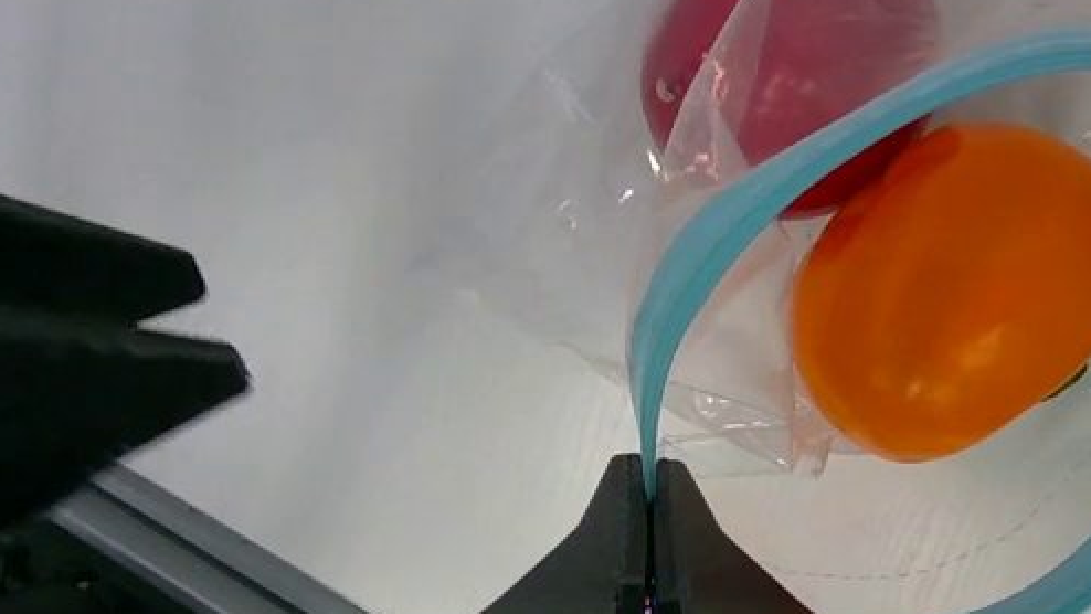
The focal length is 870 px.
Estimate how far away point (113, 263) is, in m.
0.19
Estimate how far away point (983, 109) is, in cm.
25.4
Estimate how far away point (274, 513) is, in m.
0.38
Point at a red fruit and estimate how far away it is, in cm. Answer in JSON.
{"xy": [844, 32], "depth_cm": 20.1}
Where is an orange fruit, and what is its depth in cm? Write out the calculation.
Position in the image: (968, 281)
Edge pixels: (872, 187), (1051, 391)
Apparent span = sqrt((1051 - 872)^2 + (391 - 187)^2) = 271 px
Physical span: about 6.0 cm
Distance from the camera = focal length * physical span / apparent span = 870 * 6.0 / 271 = 19.3 cm
